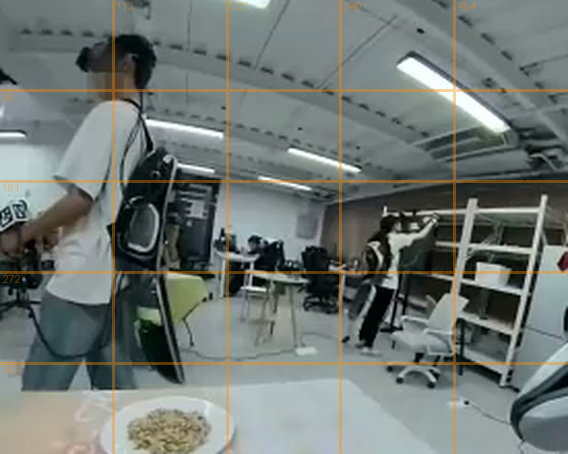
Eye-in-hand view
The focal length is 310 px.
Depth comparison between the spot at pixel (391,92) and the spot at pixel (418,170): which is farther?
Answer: the spot at pixel (418,170)
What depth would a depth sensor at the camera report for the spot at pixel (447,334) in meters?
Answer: 2.44 metres
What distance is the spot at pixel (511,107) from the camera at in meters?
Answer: 2.80 metres
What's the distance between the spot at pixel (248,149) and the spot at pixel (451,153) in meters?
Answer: 3.44 metres
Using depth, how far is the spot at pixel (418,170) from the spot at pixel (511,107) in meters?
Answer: 2.40 metres
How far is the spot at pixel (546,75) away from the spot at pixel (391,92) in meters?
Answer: 1.67 metres
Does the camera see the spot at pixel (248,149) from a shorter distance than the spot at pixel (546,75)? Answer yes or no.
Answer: no
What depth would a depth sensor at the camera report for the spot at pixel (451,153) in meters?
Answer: 3.98 metres
